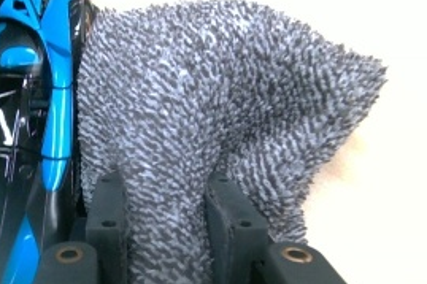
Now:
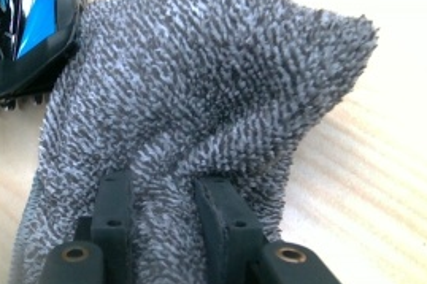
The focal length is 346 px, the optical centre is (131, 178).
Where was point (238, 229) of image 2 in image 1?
on the gripper
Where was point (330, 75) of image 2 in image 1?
moved
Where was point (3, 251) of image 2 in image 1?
out of view
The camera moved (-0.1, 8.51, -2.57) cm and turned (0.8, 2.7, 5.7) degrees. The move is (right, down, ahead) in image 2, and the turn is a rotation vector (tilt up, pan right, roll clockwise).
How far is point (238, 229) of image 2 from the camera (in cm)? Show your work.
Match in image 1: it moves with the camera, so can't triangulate
Depth: about 6.9 cm
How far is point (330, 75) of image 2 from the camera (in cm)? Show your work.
Match in image 1: it moved, so can't triangulate
Depth: about 7.5 cm
